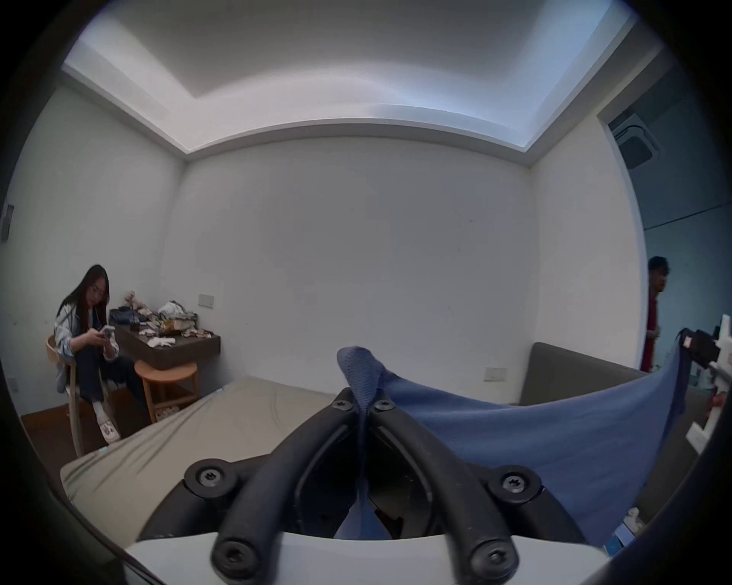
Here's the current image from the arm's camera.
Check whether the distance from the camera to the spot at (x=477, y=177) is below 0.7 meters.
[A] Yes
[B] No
B

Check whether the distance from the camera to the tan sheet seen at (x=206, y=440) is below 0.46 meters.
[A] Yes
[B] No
B

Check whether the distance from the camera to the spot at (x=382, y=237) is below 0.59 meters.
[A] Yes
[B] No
B

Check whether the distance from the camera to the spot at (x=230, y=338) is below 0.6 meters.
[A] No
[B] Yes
A

